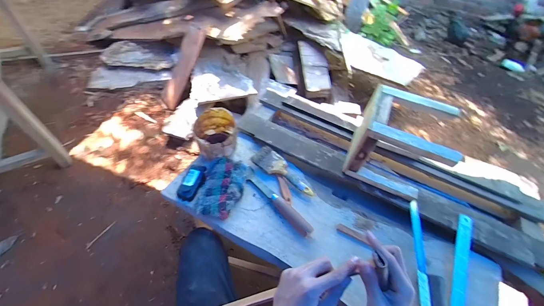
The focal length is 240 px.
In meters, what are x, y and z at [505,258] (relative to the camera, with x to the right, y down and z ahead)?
(0.563, 0.254, 0.588)

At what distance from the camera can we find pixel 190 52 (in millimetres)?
1676

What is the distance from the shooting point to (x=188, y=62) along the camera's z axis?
1686mm

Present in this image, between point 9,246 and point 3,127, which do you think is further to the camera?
point 3,127

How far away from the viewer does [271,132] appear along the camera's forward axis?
792 mm

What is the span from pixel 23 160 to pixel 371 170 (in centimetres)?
178.3

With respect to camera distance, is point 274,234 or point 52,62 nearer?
point 274,234

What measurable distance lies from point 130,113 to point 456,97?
98.08 inches

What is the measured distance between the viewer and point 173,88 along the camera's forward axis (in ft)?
5.783

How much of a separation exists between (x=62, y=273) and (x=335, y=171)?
1.296m

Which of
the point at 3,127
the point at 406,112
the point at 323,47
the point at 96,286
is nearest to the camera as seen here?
the point at 96,286

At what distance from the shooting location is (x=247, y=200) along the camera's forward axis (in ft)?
2.205

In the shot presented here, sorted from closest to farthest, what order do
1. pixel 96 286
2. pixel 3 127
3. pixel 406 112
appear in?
pixel 96 286 → pixel 3 127 → pixel 406 112

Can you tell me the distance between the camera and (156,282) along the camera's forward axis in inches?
43.25

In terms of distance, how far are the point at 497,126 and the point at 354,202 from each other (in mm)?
1653

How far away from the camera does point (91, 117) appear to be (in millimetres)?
1697

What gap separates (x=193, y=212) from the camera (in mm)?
634

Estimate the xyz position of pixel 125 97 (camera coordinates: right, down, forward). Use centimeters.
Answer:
(-108.6, -41.2, 180.3)

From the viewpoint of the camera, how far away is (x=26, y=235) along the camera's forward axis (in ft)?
3.950

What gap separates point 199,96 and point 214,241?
1.160 m

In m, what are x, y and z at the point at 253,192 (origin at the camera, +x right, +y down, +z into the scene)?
(-0.051, 0.112, 0.685)

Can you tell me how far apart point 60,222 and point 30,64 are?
1.519 metres

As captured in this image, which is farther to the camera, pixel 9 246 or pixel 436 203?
pixel 9 246
